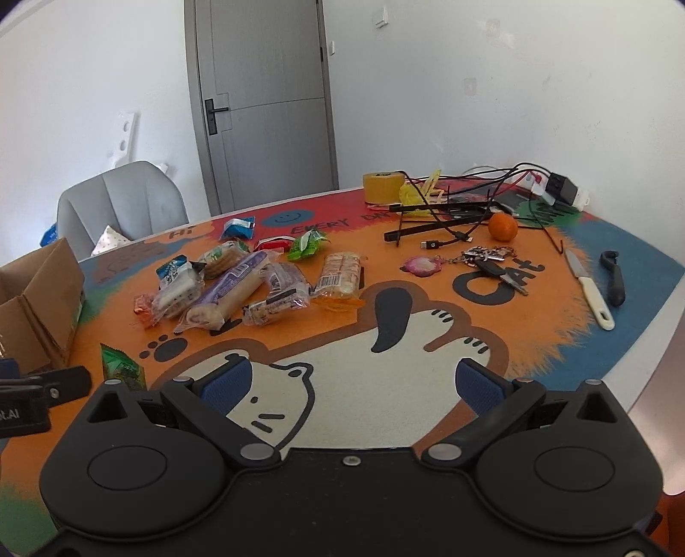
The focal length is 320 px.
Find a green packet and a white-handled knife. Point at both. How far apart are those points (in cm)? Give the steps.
Green packet: pixel (308, 244), depth ≈ 38.0 cm
White-handled knife: pixel (593, 296), depth ≈ 26.8 cm
Difference across the image ≈ 31.4 cm
Depth difference = 38.0 − 26.8 = 11.2 cm
Straight-line distance = √(difference across the image² + depth difference²) = √(31.4² + 11.2²) = 33.3 cm
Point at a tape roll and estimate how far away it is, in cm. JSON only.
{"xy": [381, 186], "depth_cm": 55.7}
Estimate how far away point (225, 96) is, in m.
1.588
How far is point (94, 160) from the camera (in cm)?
140.9
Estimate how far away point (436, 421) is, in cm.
18.6
